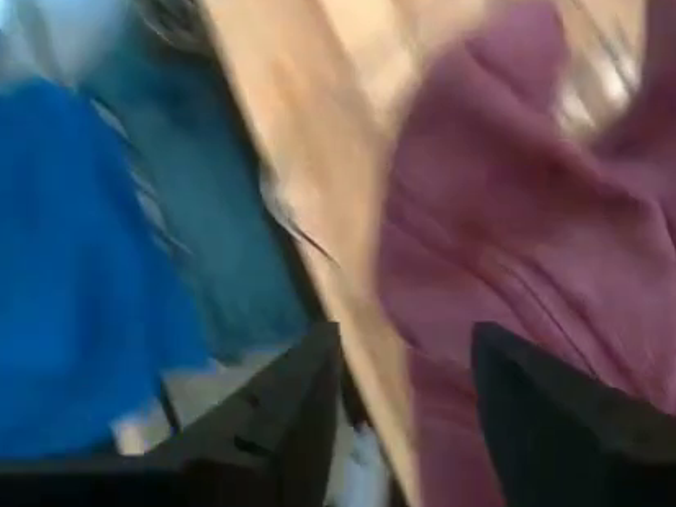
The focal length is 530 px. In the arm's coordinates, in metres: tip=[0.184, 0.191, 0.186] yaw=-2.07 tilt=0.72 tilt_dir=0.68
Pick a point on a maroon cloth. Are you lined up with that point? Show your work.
Maroon cloth: at (665, 249)
Where the gripper would land if it went straight down: (627, 260)
Offset right in the picture ≈ 0.014 m
Offset up in the picture ≈ 0.005 m
Picture right, in the arm's axes = (cos(yaw), sin(yaw)) = (cos(-2.07), sin(-2.07)) = (-0.479, -0.878)
Picture up, in the arm's axes = (-sin(yaw), cos(yaw)) = (0.878, -0.479)
Move = offset right · picture right + offset up · picture up = 0.014 · (-0.479, -0.878) + 0.005 · (0.878, -0.479) = (-0.002, -0.015) m
Target = tip + move = (0.184, 0.191) + (-0.002, -0.015) = (0.182, 0.176) m
Length of the move = √((-0.002)² + (-0.015)²) = 0.015 m
Lined up (within 0.02 m)? 0.015 < 0.02, so yes
